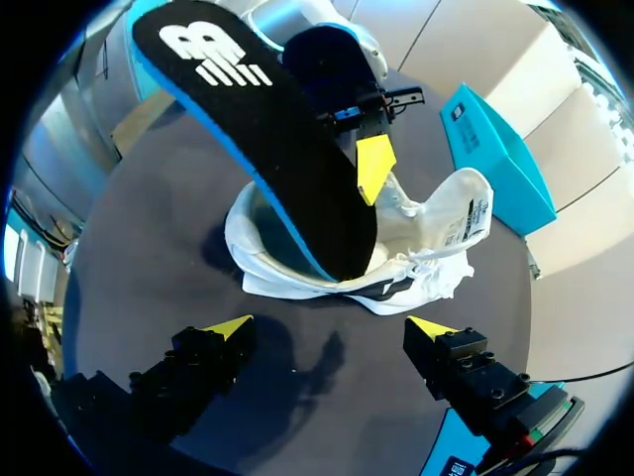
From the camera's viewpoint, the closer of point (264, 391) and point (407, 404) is point (264, 391).
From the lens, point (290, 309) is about 21 centimetres away.
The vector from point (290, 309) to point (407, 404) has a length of 20 centimetres.
